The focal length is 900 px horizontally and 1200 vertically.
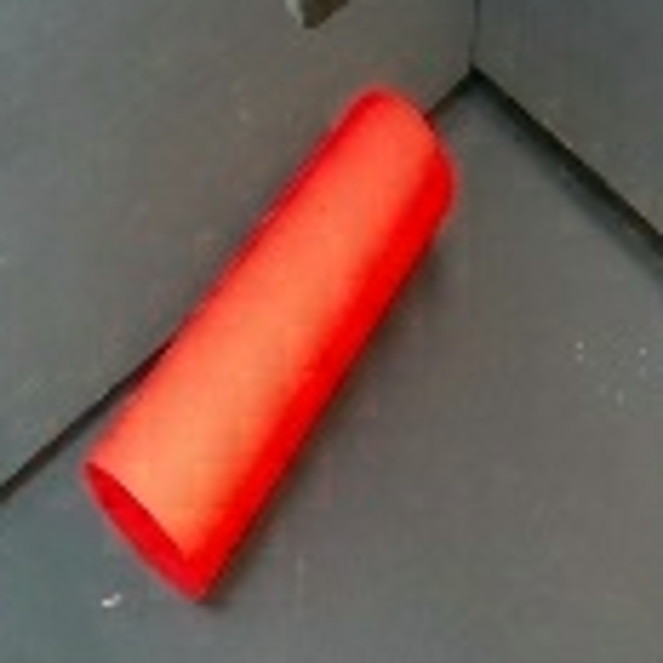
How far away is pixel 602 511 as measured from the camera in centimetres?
30.8

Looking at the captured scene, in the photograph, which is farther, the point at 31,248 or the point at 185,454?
the point at 31,248

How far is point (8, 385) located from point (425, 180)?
16.0 cm

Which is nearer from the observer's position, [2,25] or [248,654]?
[248,654]

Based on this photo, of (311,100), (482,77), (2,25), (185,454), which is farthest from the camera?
(482,77)

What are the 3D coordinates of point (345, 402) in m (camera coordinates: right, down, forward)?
(0.006, 0.020, 0.341)

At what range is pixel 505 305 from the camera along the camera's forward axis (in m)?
0.354

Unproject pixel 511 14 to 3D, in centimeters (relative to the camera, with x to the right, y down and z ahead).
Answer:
(8.1, -10.6, 39.3)

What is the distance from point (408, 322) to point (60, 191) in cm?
13.4

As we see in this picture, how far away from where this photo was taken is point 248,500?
29.8 centimetres

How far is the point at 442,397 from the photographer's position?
33.7 cm

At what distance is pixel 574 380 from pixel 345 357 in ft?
0.288

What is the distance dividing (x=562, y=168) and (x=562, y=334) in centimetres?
6.8

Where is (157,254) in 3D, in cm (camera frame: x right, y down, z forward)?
(-6.5, -2.2, 35.1)

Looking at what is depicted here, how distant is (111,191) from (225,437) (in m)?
0.094

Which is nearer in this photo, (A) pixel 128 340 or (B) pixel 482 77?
(A) pixel 128 340

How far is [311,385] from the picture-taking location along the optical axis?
313 millimetres

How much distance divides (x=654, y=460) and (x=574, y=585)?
4.9 cm

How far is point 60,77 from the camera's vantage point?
1.098 feet

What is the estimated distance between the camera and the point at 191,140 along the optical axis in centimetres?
35.5

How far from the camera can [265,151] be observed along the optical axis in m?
0.367

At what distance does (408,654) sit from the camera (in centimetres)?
29.3

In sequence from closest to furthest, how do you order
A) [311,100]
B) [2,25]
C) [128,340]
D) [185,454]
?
[185,454], [2,25], [128,340], [311,100]
